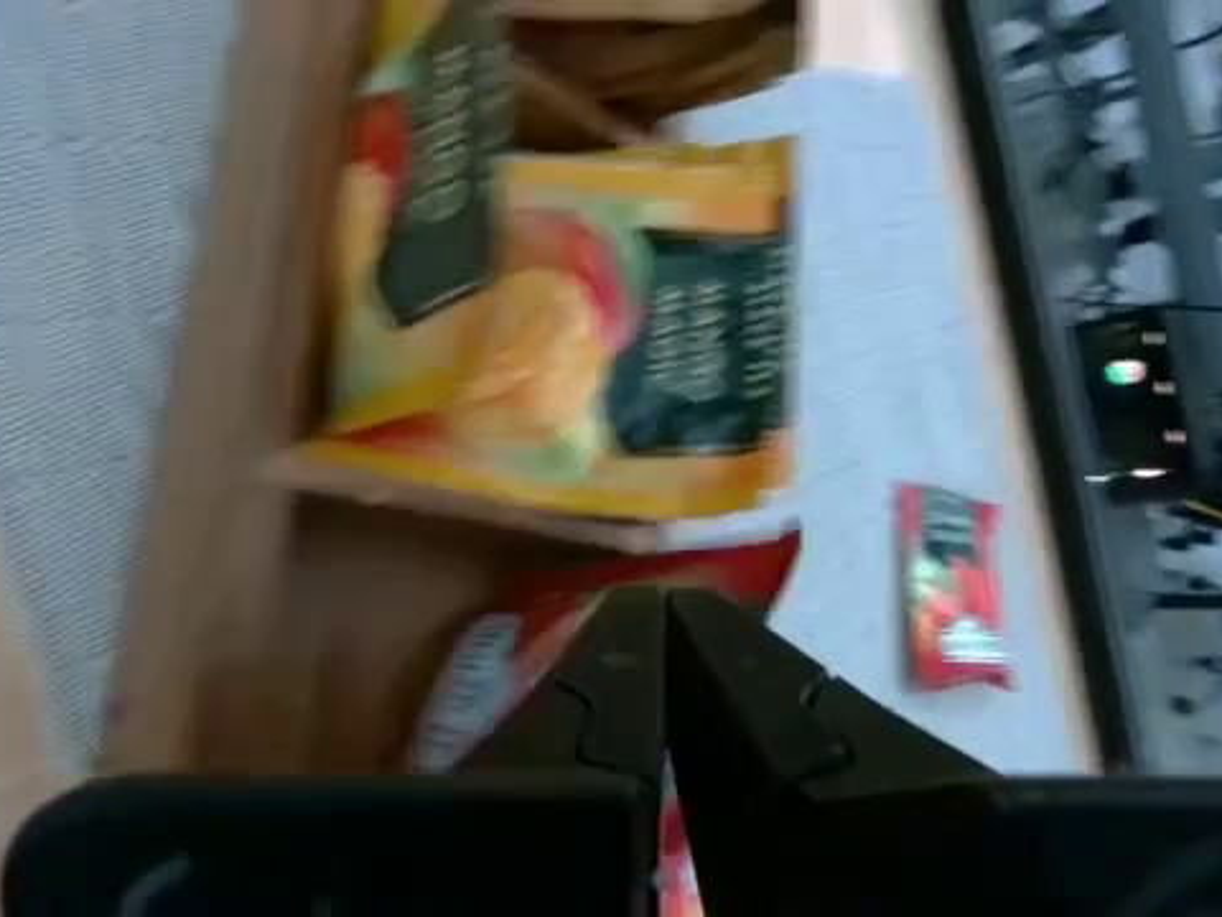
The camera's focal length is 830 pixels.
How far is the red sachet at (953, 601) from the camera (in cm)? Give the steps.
Physical size: about 7.4 cm
Edges: (943, 489), (961, 684)
Size in pixels = sqrt((961 - 943)^2 + (684 - 489)^2) = 196 px
Distance from the camera = focal length * physical size / size in pixels = 830 * 7.4 / 196 = 31.3 cm
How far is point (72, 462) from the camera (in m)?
0.129
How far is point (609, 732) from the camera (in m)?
0.064
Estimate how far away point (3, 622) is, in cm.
12.1
